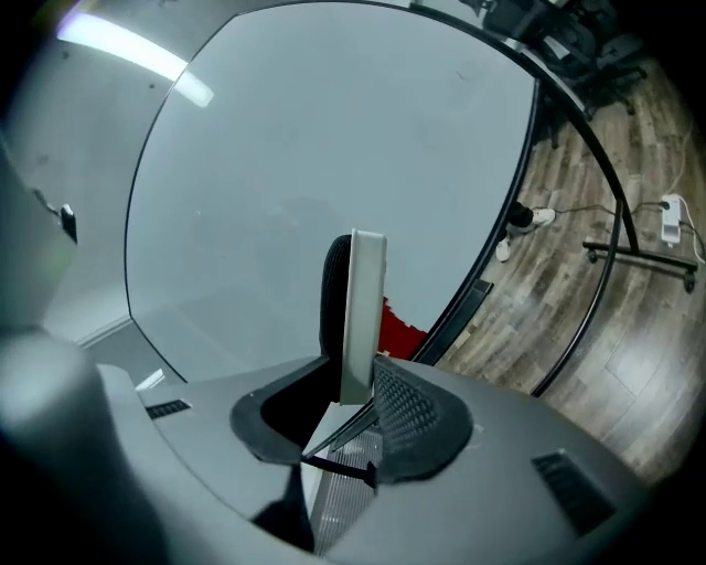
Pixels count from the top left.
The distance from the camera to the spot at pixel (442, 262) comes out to 195 mm.
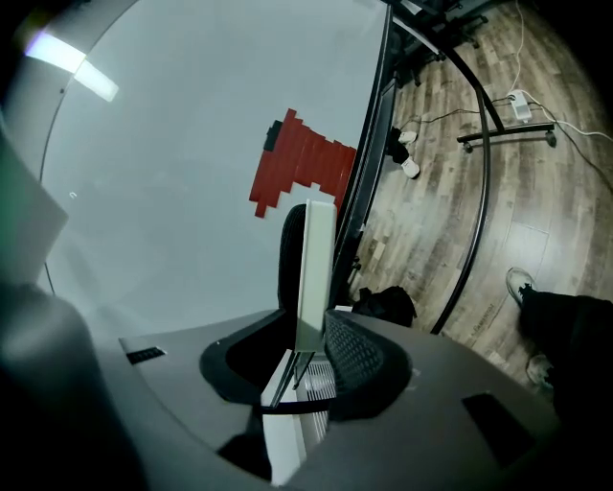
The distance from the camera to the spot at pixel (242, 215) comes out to 140 mm.
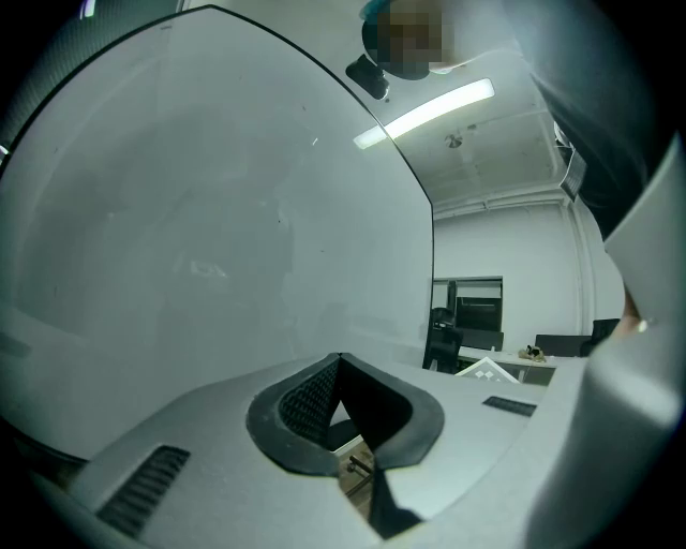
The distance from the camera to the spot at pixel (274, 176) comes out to 179 mm.
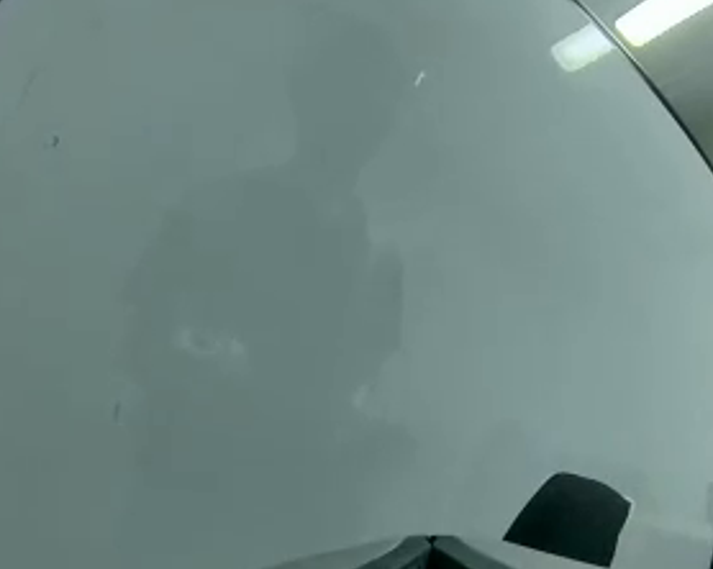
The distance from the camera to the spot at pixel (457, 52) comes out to 314 mm.
